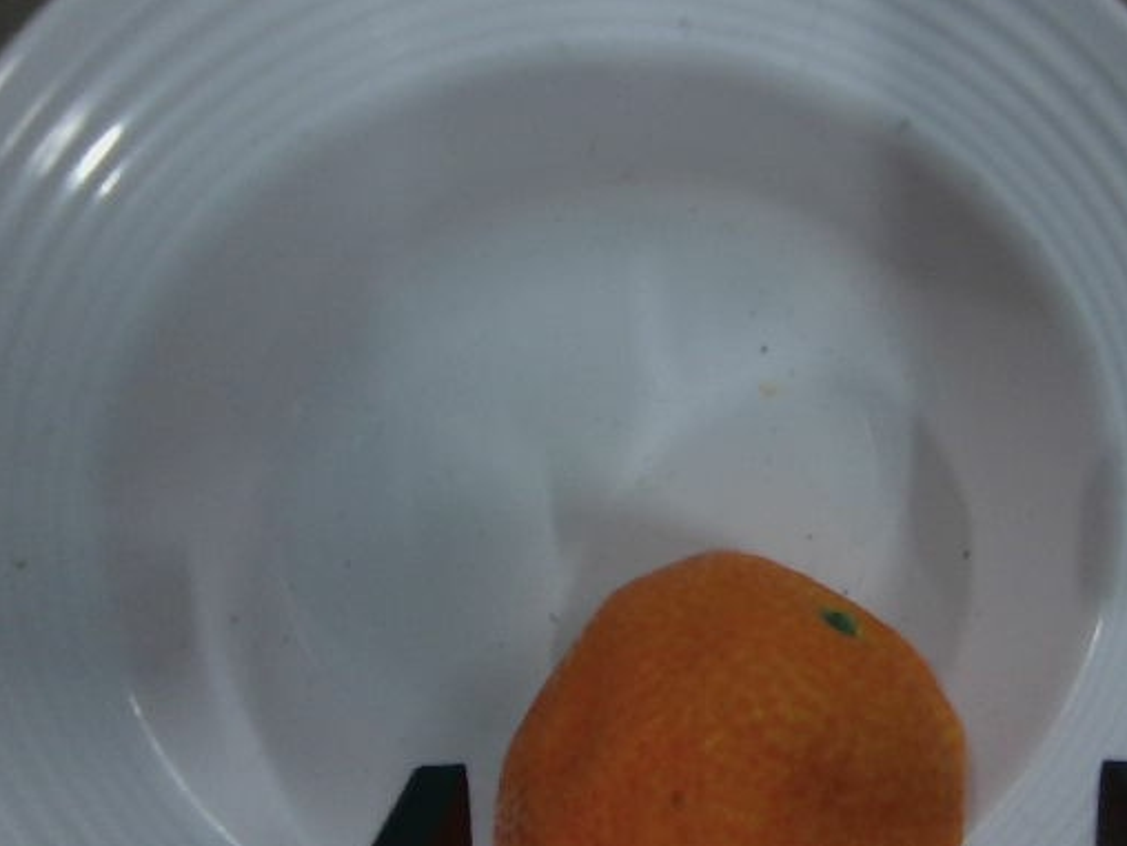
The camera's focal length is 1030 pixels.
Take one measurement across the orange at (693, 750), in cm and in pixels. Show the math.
True span ≈ 7.1 cm
Endpoints: (509, 750), (963, 750)
Apparent span = 963 − 509 = 454 px
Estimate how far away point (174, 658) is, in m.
0.17
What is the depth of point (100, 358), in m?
0.14
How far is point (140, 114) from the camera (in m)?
0.13
